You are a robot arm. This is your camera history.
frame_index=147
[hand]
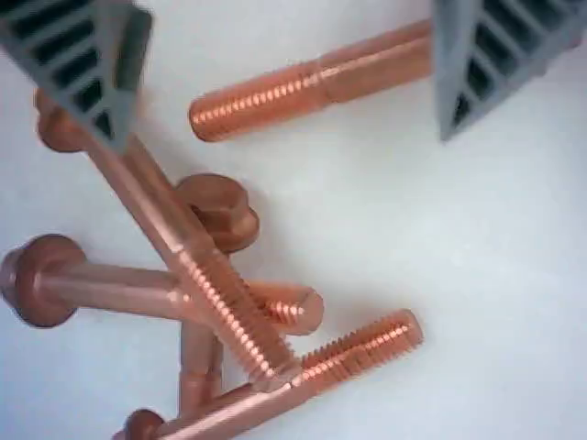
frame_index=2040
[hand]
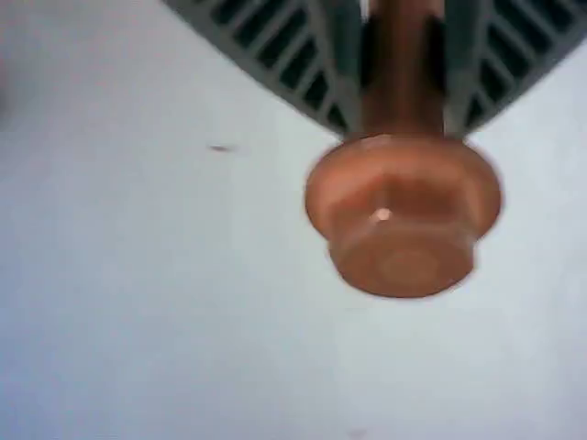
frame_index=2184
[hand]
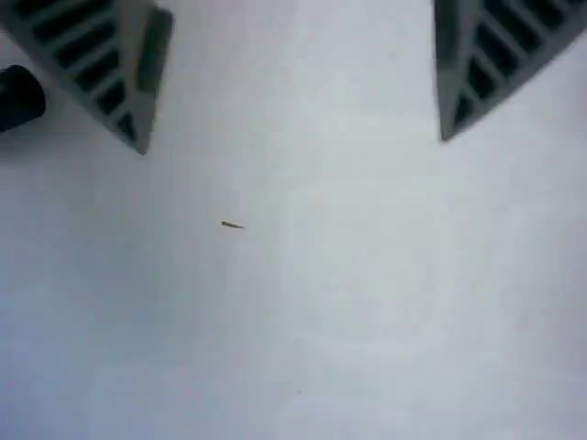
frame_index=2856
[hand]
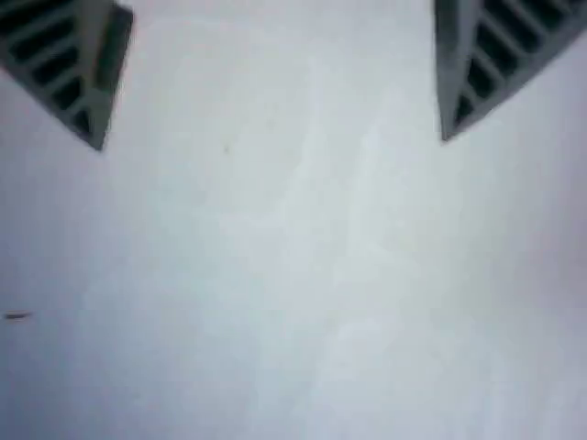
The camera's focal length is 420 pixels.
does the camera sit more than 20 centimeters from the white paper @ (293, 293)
yes

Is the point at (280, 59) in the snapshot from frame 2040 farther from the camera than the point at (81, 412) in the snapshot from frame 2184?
no

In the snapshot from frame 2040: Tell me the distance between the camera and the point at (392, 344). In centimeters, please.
26.7 centimeters

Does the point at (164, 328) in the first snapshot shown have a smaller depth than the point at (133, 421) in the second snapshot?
yes

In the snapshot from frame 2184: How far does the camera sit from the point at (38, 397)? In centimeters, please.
22.8 centimeters

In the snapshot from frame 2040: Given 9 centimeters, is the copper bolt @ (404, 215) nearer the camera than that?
yes

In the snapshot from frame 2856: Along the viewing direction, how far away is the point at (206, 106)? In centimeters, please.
24.8 centimeters

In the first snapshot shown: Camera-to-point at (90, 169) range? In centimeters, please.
16.2 centimeters

